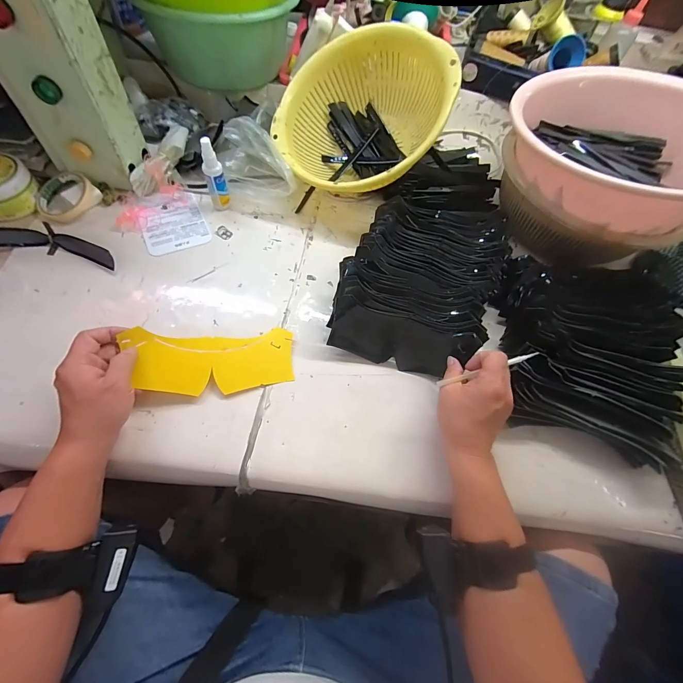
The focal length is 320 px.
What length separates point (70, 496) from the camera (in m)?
0.319

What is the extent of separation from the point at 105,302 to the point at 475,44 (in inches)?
32.49

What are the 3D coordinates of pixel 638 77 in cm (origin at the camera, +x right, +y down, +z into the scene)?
(46.4, -41.3, 49.6)

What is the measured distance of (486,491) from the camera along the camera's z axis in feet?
1.087

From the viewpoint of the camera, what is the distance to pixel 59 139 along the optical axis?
1.684 ft

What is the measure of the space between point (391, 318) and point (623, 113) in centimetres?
56.1

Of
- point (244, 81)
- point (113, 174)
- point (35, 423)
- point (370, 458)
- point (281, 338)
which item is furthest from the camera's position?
point (244, 81)

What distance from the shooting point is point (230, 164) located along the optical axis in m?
0.568

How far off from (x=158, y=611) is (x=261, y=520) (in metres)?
0.614

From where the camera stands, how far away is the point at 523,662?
0.270 m

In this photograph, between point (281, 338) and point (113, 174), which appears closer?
point (281, 338)

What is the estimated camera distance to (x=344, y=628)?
42.9 centimetres

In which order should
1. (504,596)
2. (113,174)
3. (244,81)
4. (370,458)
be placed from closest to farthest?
1. (504,596)
2. (370,458)
3. (113,174)
4. (244,81)

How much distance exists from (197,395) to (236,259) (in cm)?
24.0

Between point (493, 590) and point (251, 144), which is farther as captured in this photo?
point (251, 144)

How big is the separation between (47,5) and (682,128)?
87.9 centimetres

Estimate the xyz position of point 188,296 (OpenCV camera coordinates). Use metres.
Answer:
(-0.235, -0.069, 0.488)

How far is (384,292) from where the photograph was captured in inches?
17.23

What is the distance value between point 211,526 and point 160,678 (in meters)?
0.712

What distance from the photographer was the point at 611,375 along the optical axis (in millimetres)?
407

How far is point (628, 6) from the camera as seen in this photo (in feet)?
2.034

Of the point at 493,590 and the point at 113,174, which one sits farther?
the point at 113,174

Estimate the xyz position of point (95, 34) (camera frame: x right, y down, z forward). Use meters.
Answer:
(-0.347, -0.434, 0.448)
